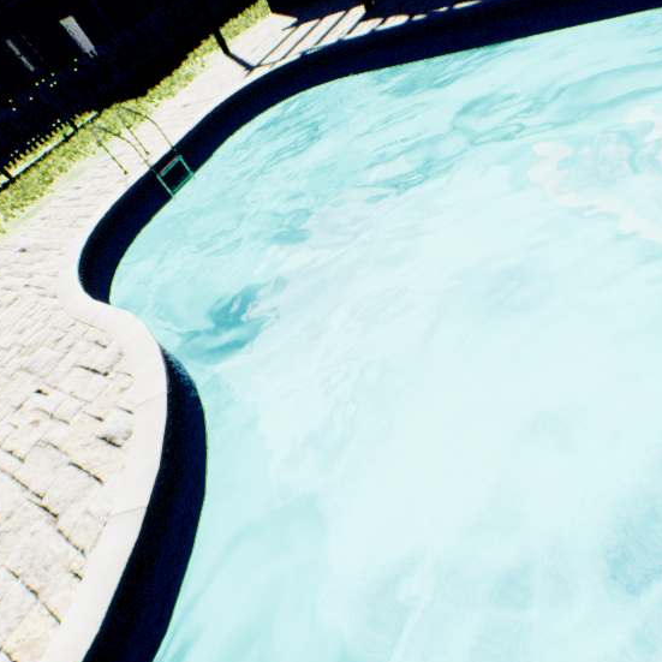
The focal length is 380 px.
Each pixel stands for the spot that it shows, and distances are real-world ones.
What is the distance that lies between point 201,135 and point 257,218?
7.58ft

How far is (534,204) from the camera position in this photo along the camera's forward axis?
664cm

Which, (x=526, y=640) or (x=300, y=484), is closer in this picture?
(x=526, y=640)

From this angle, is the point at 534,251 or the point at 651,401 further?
the point at 534,251

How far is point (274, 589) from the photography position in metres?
4.32

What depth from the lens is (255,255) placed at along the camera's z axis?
29.3ft

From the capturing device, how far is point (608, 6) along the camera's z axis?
5.76 m

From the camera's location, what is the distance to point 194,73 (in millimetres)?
11326

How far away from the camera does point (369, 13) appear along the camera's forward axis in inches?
339

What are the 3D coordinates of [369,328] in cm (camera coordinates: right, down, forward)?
(65, -5, 639)

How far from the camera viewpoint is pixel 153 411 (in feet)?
11.2

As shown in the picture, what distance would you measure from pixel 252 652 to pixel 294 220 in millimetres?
7853

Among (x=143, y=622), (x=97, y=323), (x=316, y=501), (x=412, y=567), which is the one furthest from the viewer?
(x=316, y=501)

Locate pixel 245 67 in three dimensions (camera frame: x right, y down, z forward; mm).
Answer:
(-2152, -6701, 9594)

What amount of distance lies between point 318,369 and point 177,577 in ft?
11.7

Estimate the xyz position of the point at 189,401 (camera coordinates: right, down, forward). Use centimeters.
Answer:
(-141, 70, 394)

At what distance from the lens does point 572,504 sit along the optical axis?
3.99 m

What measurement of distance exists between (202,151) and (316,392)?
234 inches

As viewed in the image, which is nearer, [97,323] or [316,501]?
[97,323]

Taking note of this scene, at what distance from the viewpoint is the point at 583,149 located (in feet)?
21.9

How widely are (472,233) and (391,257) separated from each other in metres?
1.53

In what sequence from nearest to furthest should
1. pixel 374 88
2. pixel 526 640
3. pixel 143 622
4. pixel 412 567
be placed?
1. pixel 143 622
2. pixel 526 640
3. pixel 412 567
4. pixel 374 88

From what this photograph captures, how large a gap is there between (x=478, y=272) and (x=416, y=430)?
9.44 feet
